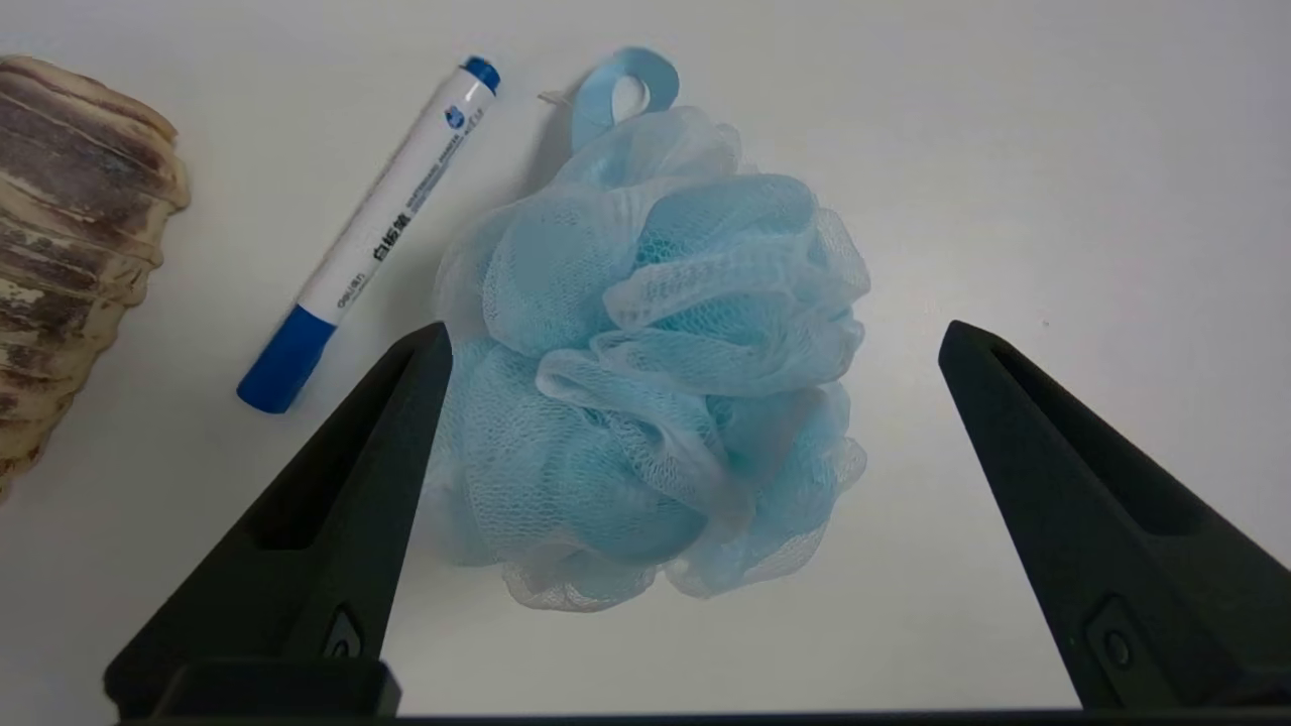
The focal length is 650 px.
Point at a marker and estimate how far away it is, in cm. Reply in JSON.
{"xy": [368, 236], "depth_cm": 24.6}
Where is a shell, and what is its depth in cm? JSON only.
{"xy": [71, 231], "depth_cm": 20.5}
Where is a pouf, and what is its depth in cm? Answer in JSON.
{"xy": [647, 354], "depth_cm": 14.5}
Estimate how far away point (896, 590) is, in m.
0.27
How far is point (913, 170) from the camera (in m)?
0.27
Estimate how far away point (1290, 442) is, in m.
0.28
